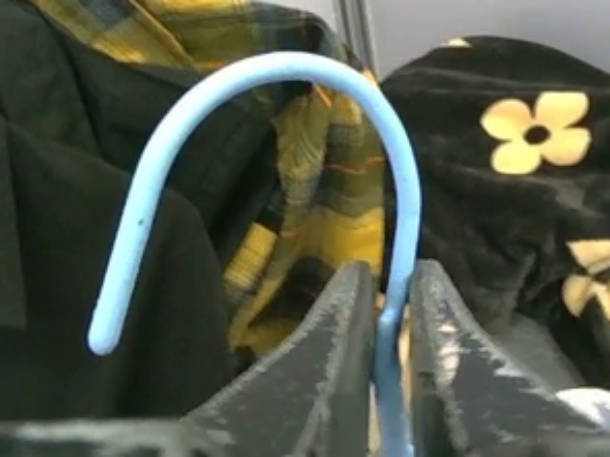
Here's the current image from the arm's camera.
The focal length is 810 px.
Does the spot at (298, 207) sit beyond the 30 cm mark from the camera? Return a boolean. true
